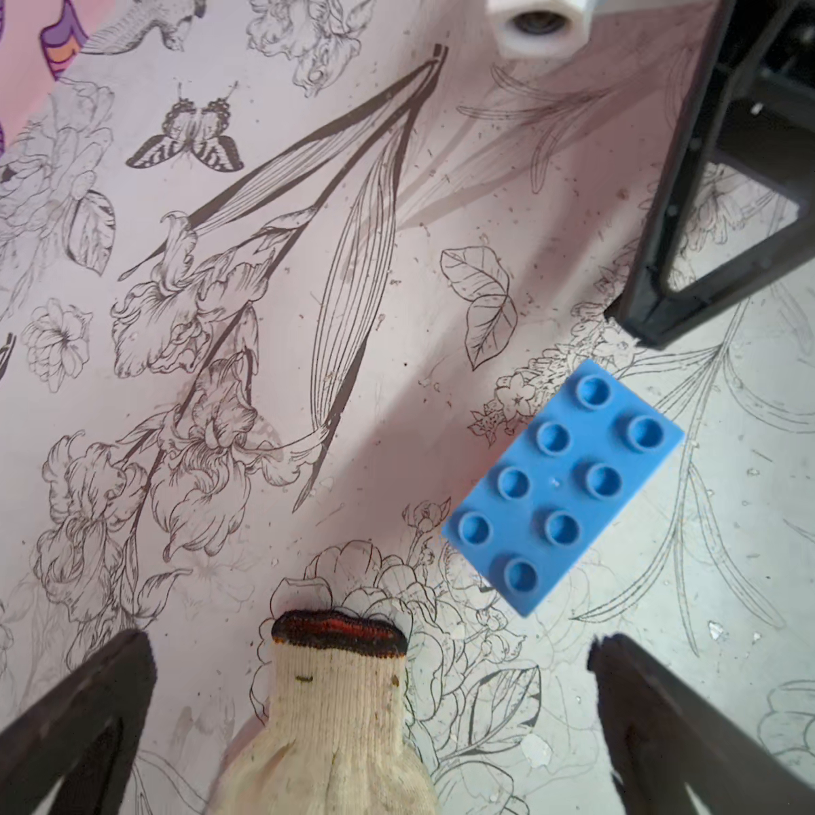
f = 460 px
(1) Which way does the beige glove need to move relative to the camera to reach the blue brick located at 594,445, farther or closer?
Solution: Closer.
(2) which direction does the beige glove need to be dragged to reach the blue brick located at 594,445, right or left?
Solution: Right.
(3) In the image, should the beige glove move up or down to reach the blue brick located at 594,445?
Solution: Up.
